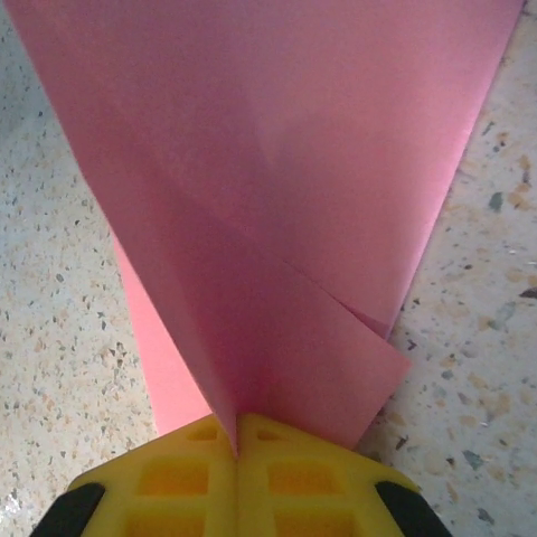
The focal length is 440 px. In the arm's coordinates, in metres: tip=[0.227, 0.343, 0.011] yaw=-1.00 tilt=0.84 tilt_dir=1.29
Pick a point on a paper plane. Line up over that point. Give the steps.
Paper plane: pixel (298, 168)
Going straight down, the gripper lands at: (250, 431)
Offset right in the picture ≈ 0.017 m
Offset up in the picture ≈ 0.054 m
Picture right, in the arm's axes = (cos(yaw), sin(yaw)) = (cos(-1.00), sin(-1.00)) = (0.540, -0.841)
Picture up, in the arm's axes = (-sin(yaw), cos(yaw)) = (0.841, 0.540)
Move = offset right × picture right + offset up × picture up = 0.017 × (0.540, -0.841) + 0.054 × (0.841, 0.540) = (0.055, 0.015) m
New position = tip + move = (0.227, 0.343) + (0.055, 0.015) = (0.282, 0.358) m
Length of the move = √(0.055² + 0.015²) = 0.057 m
Lined up to begin with (within 0.02 m)? 0.057 ≥ 0.02, so no
